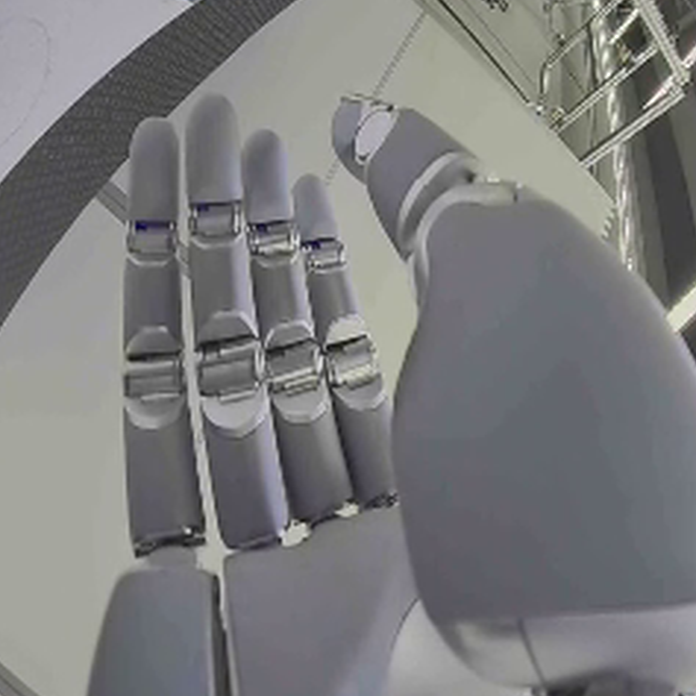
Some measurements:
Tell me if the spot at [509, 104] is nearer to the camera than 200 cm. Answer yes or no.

yes

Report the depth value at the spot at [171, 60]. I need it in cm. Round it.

The depth is 34 cm.

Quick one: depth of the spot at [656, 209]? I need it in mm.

Its depth is about 2142 mm.

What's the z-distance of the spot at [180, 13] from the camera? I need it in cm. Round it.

Looks like 29 cm.

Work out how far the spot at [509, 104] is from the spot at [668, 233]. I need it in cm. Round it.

I'd say 184 cm.

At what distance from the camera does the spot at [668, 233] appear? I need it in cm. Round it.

Estimated at 205 cm.

